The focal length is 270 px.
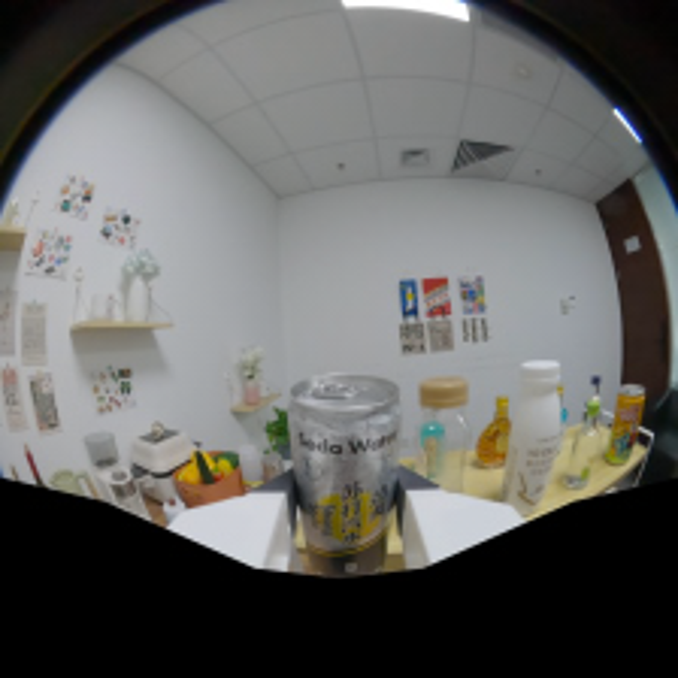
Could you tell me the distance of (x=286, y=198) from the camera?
84.01 inches

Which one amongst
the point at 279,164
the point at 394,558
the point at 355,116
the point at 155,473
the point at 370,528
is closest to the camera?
the point at 370,528

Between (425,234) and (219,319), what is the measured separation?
63.93 inches

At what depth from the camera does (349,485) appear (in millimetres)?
89

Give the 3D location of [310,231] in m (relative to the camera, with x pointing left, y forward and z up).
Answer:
(0.244, 2.091, 0.923)

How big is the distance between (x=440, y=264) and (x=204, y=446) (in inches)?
77.61

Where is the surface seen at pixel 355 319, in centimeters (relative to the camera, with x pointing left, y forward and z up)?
(-12.7, 202.7, 16.6)

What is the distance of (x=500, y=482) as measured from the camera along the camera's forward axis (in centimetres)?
23.3

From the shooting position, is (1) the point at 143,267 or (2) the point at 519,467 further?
(1) the point at 143,267

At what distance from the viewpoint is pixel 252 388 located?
1.399 metres

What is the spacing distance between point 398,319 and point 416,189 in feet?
3.757

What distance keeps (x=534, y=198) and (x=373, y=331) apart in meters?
2.074

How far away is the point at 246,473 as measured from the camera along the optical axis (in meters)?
0.662

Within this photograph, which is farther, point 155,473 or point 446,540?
point 155,473

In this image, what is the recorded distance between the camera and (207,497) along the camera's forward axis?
548 mm

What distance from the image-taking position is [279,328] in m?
2.088

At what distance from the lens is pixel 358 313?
6.631 feet

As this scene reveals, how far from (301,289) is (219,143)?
132.2 centimetres

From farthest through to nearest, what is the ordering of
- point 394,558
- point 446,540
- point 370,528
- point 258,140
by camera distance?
1. point 258,140
2. point 394,558
3. point 370,528
4. point 446,540

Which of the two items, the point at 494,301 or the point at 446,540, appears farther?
the point at 494,301

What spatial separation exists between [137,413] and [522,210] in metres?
2.951

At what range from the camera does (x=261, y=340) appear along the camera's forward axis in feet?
5.814

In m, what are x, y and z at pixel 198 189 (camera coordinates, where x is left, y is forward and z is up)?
(0.730, 1.055, 0.788)
